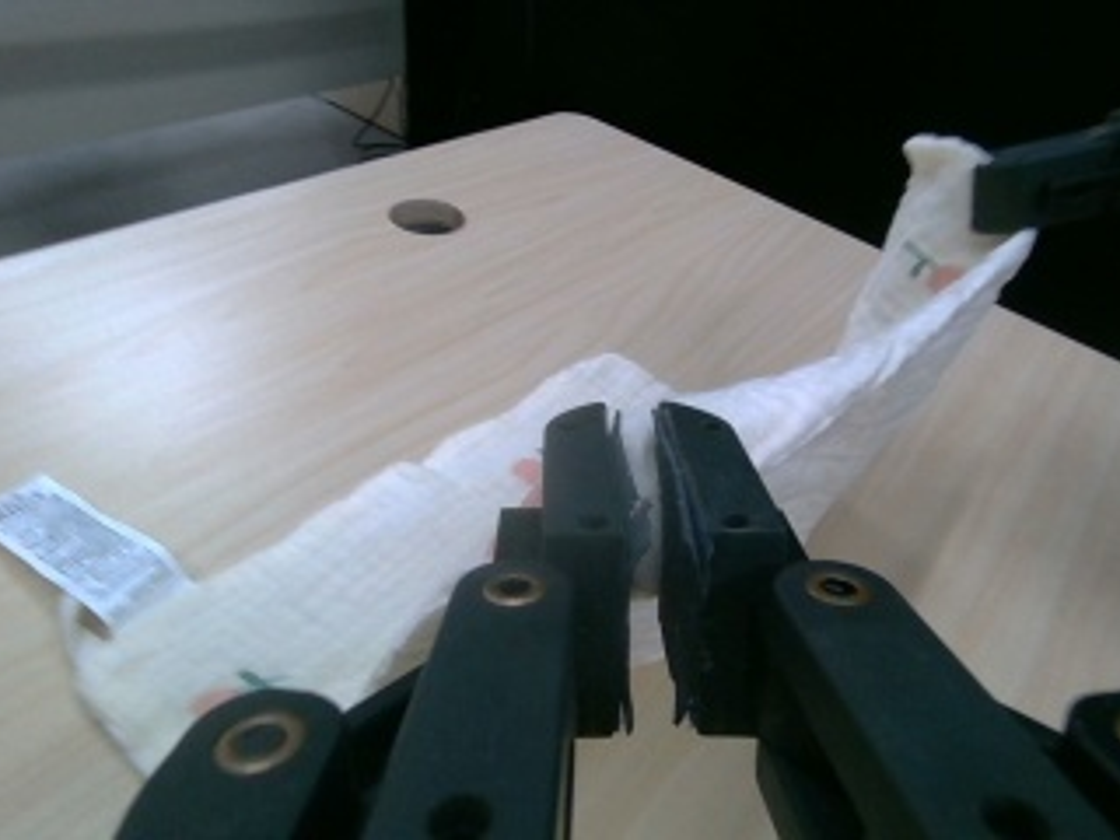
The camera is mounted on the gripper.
Question: teleop here, will the white care label fit between the pads at 0.012 metres open? Write 1 for yes and 0 for no.
Answer: 0

Question: Estimate the real-world distance between the white care label located at (113, 568) and the cloth located at (316, 621).
Answer: Approx. 0.077 metres.

